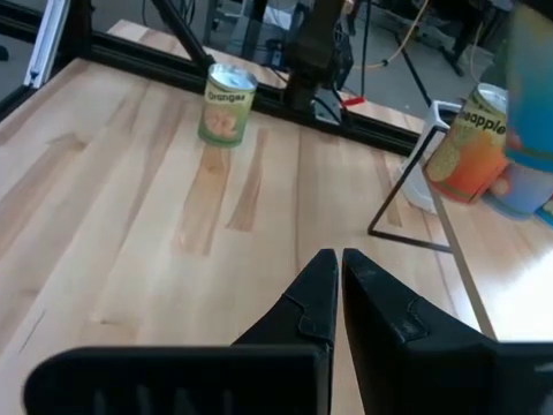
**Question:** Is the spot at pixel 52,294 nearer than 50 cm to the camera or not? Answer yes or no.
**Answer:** Yes.

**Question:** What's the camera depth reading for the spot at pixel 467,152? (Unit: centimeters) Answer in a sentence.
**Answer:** The photo places the spot at pixel 467,152 at a depth of 33.2 cm.

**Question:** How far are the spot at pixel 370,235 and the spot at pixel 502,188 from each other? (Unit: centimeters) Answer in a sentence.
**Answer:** A string stretched from the spot at pixel 370,235 to the spot at pixel 502,188 would measure 19.1 cm.

